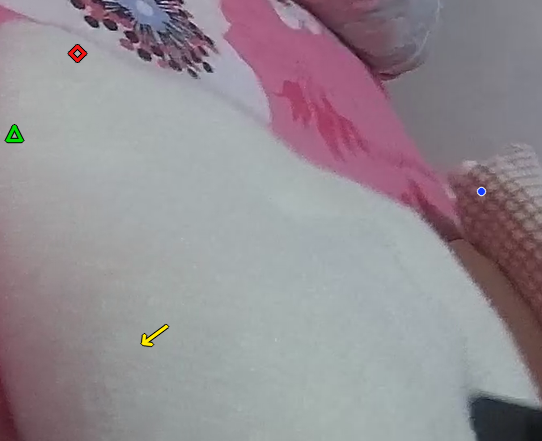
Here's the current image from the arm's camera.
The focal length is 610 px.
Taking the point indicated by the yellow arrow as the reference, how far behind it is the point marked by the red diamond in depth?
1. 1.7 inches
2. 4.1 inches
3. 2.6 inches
3. 2.6 inches

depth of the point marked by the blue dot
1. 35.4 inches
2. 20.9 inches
2. 20.9 inches

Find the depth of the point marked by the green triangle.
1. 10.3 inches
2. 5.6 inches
2. 5.6 inches

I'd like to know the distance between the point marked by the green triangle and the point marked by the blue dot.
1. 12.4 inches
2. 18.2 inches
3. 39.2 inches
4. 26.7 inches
2. 18.2 inches

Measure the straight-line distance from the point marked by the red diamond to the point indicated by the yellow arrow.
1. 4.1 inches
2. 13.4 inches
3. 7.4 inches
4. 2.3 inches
1. 4.1 inches

